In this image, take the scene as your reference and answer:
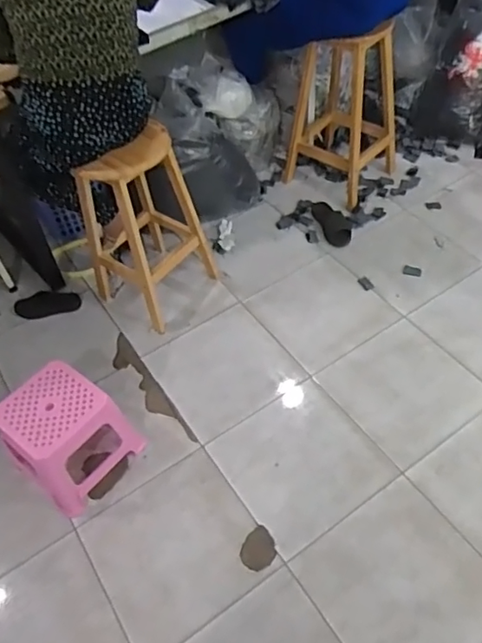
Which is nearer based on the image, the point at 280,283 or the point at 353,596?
the point at 353,596

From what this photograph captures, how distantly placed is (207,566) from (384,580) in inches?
17.10

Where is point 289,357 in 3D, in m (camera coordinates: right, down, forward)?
(0.152, 0.115, 1.719)

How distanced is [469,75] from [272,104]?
80.9 cm

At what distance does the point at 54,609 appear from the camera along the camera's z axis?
52.68 inches

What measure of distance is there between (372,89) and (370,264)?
33.64 inches

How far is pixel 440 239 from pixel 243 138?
867 mm

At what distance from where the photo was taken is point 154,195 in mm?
1814

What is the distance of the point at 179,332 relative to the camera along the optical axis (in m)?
1.84

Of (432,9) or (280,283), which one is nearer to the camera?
(280,283)

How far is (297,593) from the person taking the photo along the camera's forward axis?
4.296 ft

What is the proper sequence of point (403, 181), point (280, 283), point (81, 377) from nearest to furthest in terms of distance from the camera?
point (81, 377)
point (280, 283)
point (403, 181)

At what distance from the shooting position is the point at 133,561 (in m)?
1.40

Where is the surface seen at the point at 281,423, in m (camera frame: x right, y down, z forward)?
(0.118, 0.296, 1.592)

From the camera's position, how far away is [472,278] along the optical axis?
1.89 metres

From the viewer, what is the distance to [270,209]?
2186 millimetres

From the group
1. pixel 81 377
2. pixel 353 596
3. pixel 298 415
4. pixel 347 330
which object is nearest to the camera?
pixel 353 596

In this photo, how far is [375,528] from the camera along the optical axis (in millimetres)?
1371

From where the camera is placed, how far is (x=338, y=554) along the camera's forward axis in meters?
1.35

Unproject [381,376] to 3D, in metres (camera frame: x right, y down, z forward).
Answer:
(0.431, 0.167, 1.661)

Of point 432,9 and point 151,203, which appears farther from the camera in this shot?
point 432,9

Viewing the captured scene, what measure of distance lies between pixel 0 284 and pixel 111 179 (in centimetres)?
76.5

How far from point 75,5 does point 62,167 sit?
387mm
